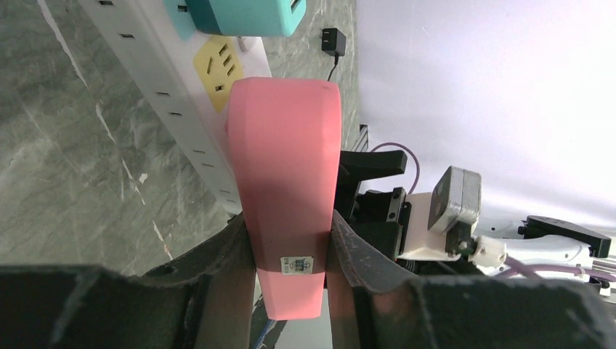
If a loop walks image rows from top to bottom, which of the black plug or the pink block at 285,114 does it hit last?
the pink block
Suppose you tipped the photo onto its side so its top edge faced right. Which of the black plug or the pink block at 285,114 would sit nearer the left edge?
the pink block
Suppose a sound pulse were emitted from the camera. Which would it hit sooner, the black plug or the pink block at 285,114?
the pink block
If the pink block at 285,114 were picked up and set down right beside the black plug, would it have moved mostly away from the camera or toward the camera?
away from the camera
